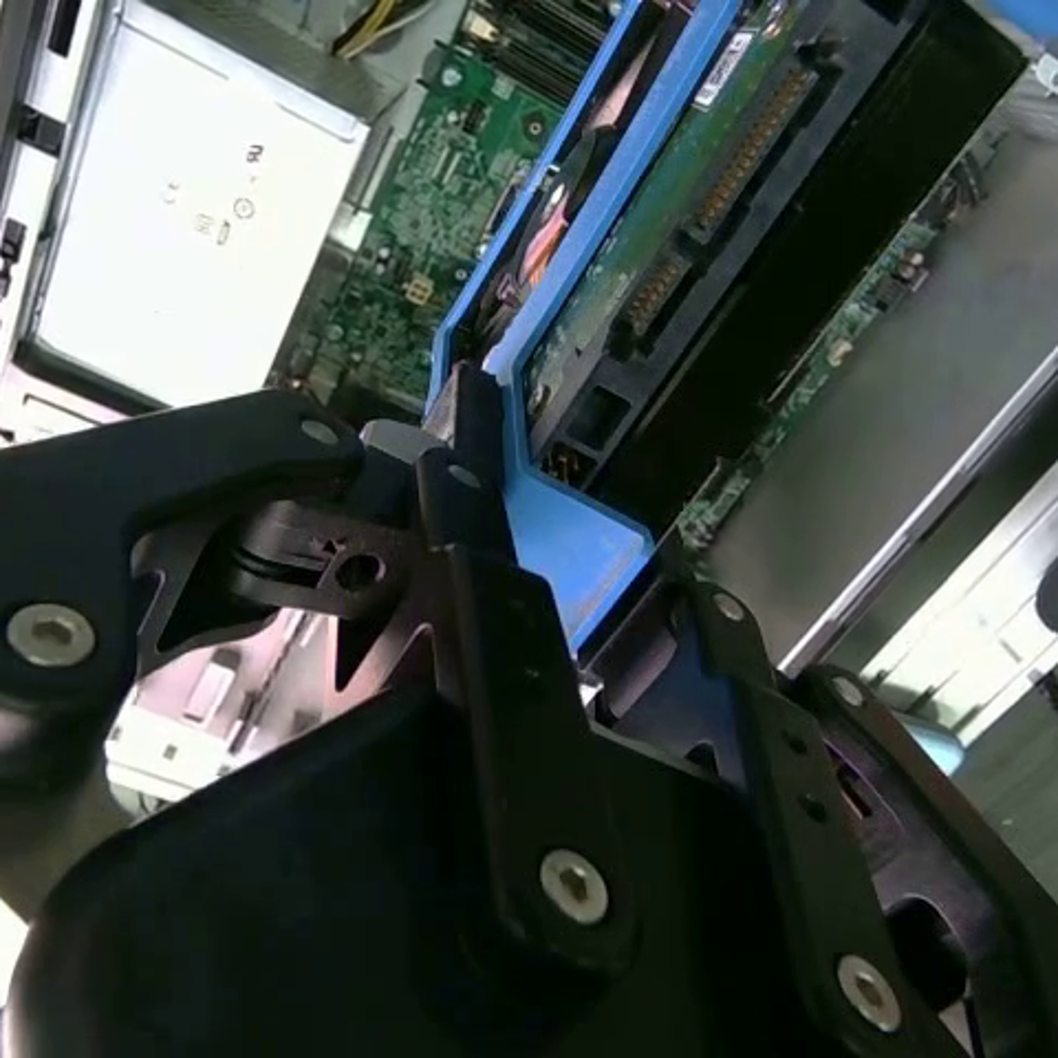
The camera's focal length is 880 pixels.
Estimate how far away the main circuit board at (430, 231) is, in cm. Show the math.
Physical size: about 16.1 cm
Edges: (355, 384), (506, 77)
Apparent size = sqrt((506 - 355)^2 + (384 - 77)^2) = 342 px
Depth = focal length * physical size / apparent size = 880 * 16.1 / 342 = 41.4 cm
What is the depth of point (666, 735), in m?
0.11
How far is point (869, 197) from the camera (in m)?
0.12
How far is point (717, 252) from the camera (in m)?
0.12
